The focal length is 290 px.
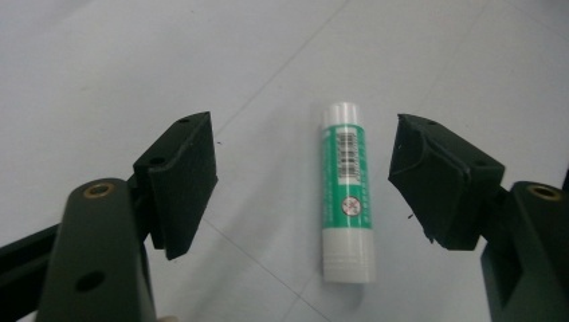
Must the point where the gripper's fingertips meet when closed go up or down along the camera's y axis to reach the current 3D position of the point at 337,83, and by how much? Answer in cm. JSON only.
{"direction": "up", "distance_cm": 4.8}

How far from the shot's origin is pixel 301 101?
0.190m

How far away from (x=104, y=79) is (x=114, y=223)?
0.148m

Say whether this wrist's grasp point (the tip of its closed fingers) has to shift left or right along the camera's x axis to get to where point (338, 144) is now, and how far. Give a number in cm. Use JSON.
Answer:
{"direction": "right", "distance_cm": 2.5}

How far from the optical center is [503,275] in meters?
0.068

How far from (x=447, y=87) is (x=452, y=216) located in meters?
0.164

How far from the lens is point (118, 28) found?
0.625ft

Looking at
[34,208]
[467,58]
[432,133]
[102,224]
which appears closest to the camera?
[102,224]

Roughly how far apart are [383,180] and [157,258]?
13.5 centimetres

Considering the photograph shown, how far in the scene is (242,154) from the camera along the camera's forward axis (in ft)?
0.566

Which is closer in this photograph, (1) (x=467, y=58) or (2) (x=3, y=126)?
(2) (x=3, y=126)

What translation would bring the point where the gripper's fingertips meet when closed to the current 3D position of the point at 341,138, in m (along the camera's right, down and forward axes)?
(0.026, -0.008, 0.052)

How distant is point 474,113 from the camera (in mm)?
208

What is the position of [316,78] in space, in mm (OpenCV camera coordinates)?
(21, -56, 198)

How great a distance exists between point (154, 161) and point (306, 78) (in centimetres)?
13.8

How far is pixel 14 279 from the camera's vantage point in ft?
0.206

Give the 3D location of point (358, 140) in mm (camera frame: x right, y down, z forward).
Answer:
(41, -12, 160)

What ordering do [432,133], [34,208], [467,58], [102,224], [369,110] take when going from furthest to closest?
[467,58], [369,110], [34,208], [432,133], [102,224]

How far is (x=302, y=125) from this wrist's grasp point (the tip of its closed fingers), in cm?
7.9

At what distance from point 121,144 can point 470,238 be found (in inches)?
6.72

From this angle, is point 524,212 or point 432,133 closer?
point 524,212

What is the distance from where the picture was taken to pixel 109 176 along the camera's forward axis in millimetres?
158

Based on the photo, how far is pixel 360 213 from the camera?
0.149 metres

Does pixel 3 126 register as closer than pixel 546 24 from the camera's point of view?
Yes

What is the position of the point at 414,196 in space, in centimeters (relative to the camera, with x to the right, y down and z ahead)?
(4.5, 1.2, 10.1)

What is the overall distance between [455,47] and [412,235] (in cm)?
15.7

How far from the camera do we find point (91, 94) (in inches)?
6.79
